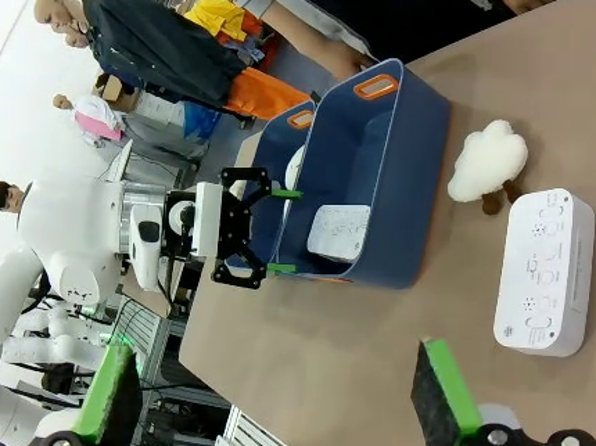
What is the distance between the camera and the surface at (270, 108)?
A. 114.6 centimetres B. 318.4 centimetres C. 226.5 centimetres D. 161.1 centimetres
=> C
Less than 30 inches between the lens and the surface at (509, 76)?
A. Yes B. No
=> A
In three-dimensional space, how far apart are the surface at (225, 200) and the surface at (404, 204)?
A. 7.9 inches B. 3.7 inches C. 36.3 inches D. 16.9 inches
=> A
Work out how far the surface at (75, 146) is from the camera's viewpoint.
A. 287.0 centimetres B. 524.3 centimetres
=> B
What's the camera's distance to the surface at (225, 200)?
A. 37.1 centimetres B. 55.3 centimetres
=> B
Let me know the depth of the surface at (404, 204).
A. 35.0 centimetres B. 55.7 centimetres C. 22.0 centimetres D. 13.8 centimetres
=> B
